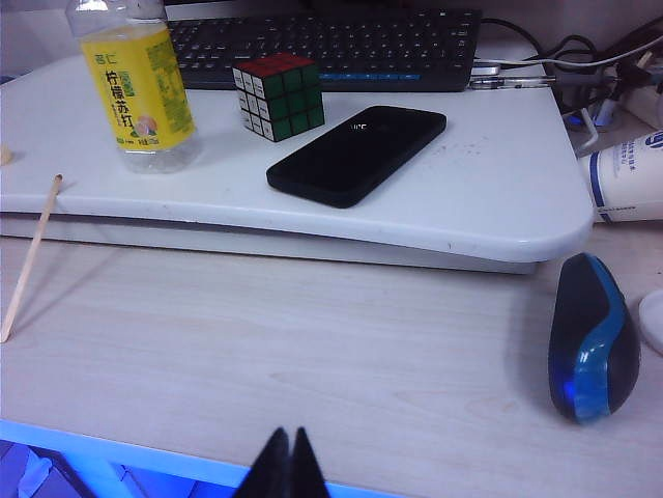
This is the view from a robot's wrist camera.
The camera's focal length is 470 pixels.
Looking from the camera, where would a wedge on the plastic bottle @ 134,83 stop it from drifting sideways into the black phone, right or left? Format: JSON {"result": "right"}
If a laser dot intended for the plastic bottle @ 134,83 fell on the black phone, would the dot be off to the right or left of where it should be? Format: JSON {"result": "right"}
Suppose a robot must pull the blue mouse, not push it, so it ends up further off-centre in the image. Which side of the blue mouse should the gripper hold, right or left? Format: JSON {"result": "right"}
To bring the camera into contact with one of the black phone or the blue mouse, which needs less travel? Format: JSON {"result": "the blue mouse"}
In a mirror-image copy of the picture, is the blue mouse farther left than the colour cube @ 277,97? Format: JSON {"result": "yes"}
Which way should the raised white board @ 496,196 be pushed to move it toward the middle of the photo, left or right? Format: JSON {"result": "left"}
